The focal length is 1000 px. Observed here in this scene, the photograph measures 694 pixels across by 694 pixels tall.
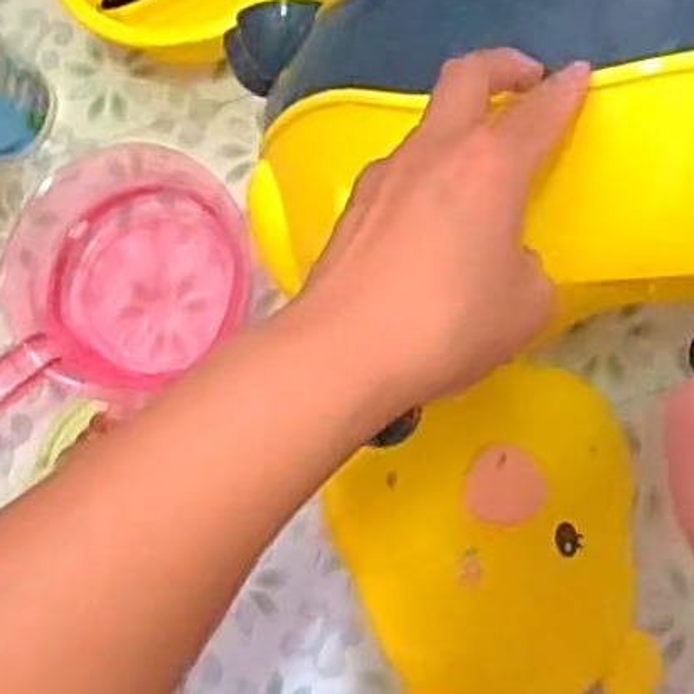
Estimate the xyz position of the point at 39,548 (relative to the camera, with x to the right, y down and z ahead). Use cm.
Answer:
(-7.2, 4.7, 23.4)

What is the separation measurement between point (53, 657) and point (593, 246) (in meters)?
0.258

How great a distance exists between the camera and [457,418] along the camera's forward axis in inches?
23.48

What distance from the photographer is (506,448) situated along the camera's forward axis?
618mm

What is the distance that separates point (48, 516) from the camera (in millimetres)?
240

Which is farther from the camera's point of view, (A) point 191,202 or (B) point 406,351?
(A) point 191,202

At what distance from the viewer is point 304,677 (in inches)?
27.75

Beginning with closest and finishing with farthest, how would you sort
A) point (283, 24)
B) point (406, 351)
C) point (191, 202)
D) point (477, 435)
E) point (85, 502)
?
point (85, 502), point (406, 351), point (283, 24), point (477, 435), point (191, 202)

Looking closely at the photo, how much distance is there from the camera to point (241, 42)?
0.557 meters

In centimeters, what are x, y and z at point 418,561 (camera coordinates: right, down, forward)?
(4.1, 12.3, 57.6)

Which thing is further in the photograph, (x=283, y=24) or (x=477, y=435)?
(x=477, y=435)

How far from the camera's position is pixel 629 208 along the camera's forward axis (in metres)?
0.395

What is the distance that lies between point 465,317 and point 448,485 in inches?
13.13

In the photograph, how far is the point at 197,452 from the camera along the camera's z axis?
0.242 metres

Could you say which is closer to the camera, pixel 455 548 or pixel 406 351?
pixel 406 351

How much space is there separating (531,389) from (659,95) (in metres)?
0.259

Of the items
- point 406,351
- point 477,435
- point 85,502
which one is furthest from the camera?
point 477,435

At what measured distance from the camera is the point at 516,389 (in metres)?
0.621

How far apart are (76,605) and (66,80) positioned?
63.0 cm

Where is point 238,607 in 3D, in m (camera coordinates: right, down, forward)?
(-0.077, 0.185, 0.715)

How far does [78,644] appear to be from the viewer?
224 millimetres

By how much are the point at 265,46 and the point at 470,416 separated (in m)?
0.245

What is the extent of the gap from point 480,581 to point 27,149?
475 millimetres
